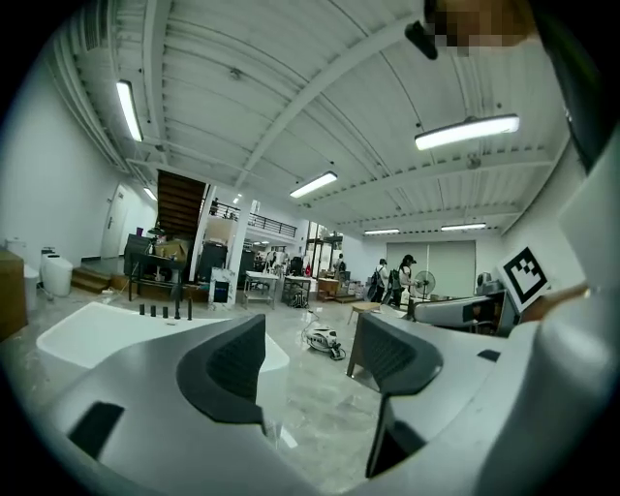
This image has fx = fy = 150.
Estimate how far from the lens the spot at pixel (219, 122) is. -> 149 centimeters
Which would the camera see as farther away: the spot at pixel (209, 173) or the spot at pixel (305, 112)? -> the spot at pixel (209, 173)
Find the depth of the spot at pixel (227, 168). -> 266 centimeters
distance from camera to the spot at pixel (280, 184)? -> 323 centimeters
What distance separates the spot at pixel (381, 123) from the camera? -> 133 centimeters
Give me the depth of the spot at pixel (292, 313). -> 325 centimeters
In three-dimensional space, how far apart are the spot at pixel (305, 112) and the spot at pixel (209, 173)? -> 261 centimeters
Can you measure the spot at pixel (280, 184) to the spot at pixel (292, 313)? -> 305 centimeters
